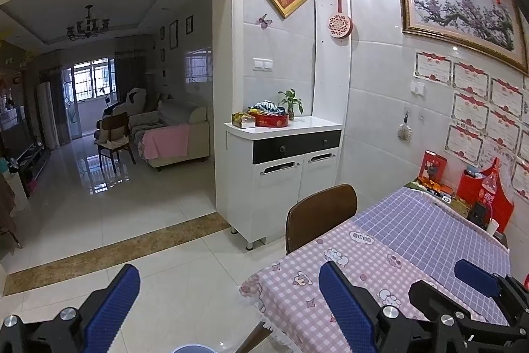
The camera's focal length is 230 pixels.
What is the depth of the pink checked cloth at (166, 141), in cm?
276.7
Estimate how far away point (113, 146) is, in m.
2.83
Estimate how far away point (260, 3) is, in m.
1.15
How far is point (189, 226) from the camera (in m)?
1.91
